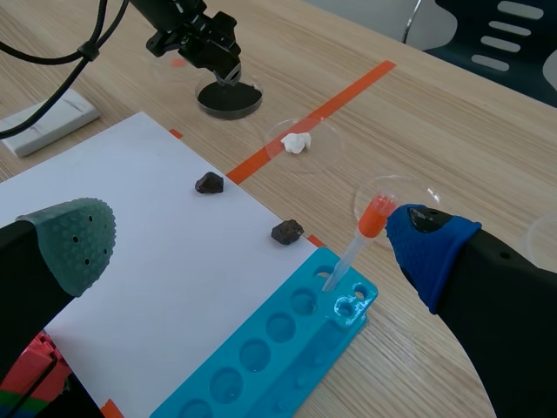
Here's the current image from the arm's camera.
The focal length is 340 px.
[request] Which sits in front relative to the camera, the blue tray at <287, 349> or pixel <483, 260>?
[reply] pixel <483, 260>
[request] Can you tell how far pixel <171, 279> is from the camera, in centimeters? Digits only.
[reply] 30.1
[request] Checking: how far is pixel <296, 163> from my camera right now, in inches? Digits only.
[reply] 15.3
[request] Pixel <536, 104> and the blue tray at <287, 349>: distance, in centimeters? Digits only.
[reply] 49.0
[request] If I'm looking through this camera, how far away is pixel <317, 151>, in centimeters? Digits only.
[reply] 40.1
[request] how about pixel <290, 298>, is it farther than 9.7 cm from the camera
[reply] yes
